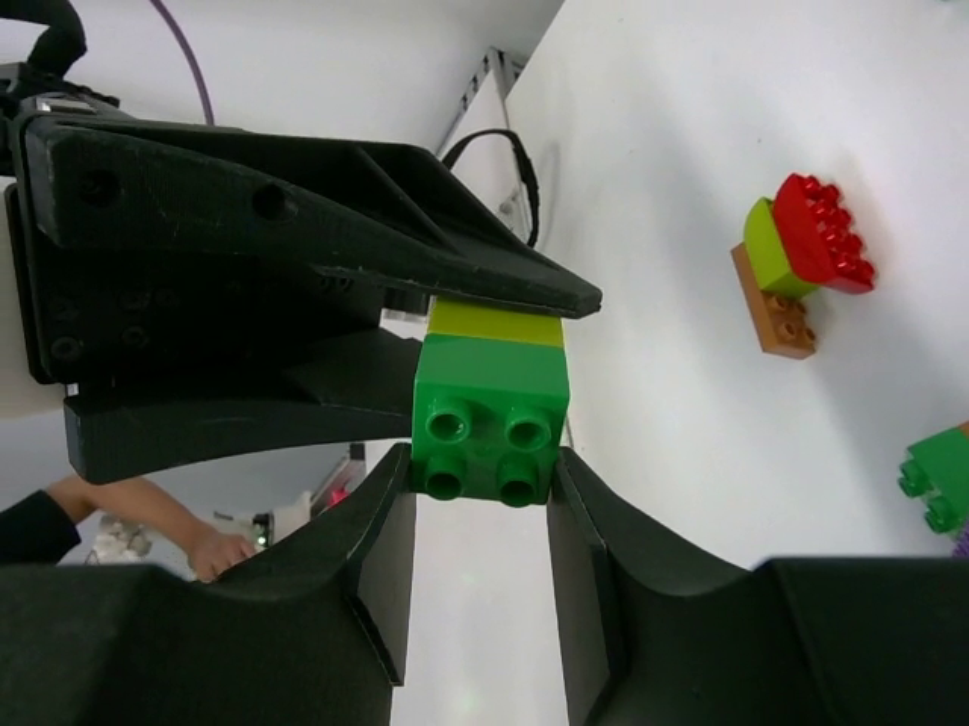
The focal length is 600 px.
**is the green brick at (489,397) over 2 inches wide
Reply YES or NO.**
NO.

